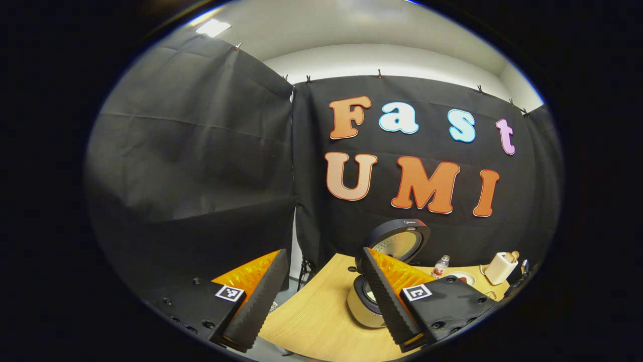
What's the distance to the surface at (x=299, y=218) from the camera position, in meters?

1.081

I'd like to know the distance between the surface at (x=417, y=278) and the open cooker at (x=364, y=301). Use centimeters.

39.7

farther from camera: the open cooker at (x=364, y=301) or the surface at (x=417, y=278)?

open cooker at (x=364, y=301)

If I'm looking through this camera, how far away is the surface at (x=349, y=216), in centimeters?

95.3

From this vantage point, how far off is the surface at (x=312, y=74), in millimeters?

1006

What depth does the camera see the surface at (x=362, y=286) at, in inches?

15.5

